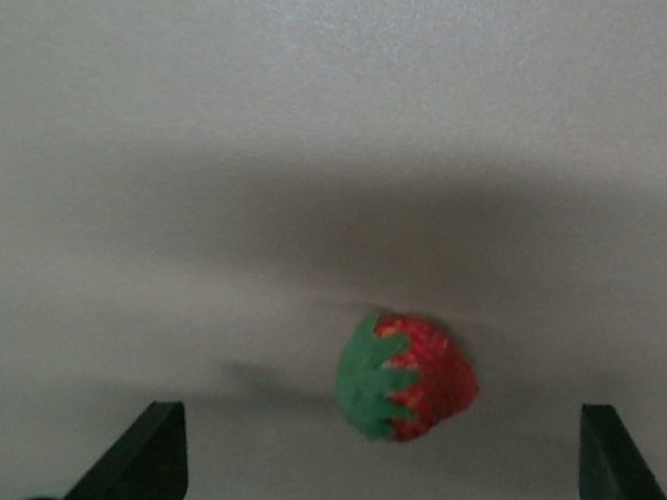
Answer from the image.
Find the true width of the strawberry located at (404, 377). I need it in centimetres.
3.4 centimetres

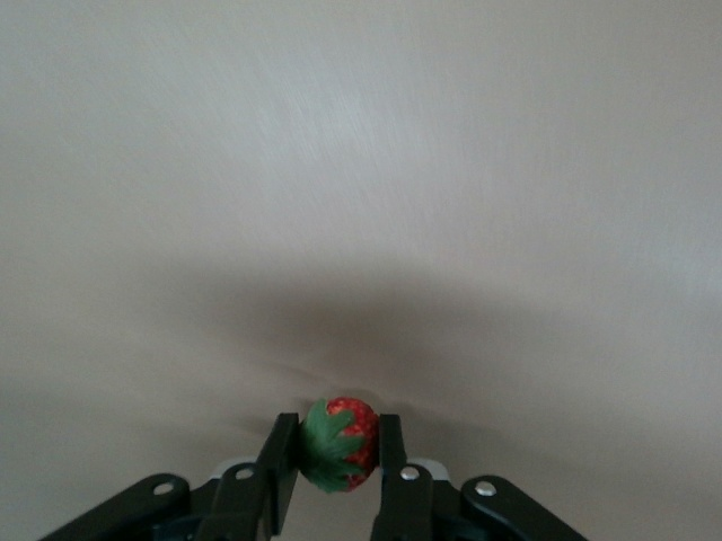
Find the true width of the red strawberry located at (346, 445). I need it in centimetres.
2.6 centimetres

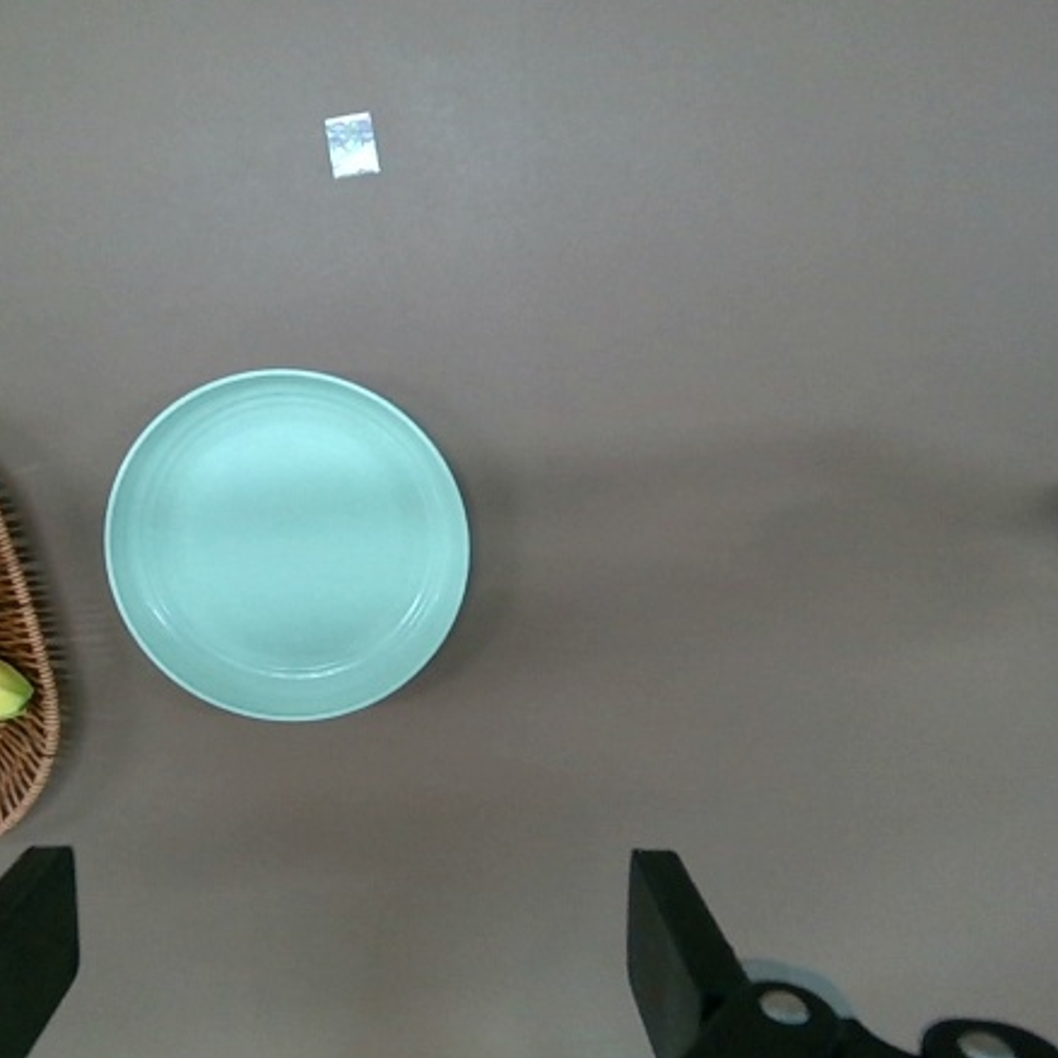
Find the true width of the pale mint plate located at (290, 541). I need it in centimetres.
19.9 centimetres

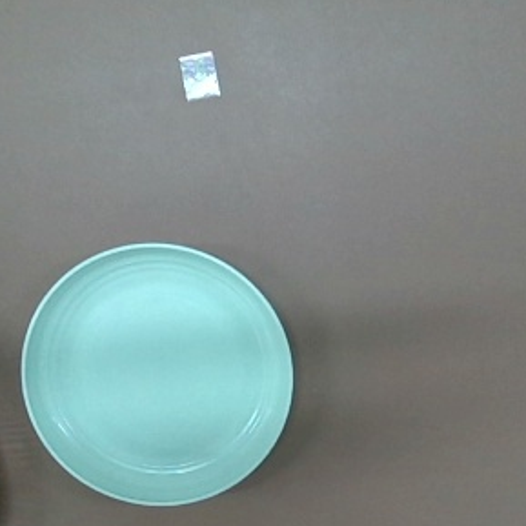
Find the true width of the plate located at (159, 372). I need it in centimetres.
19.8 centimetres

